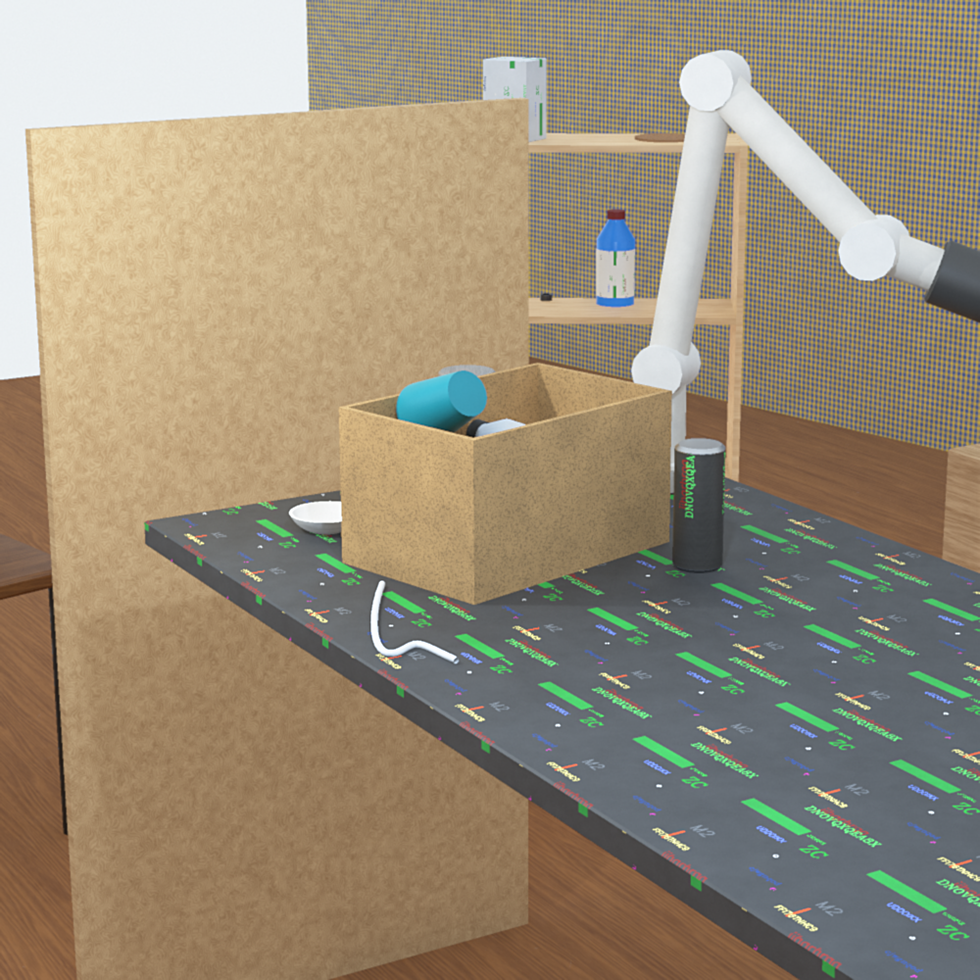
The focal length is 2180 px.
Width across the can at (699, 505), please. [meters] Just the number.
Answer: 0.05
What's the distance to the can at (699, 505) from the camera position? [meters] Just the number.
Answer: 2.25
Report the longest visible dimension of the can at (699, 505). [meters] Just the number.
Answer: 0.14
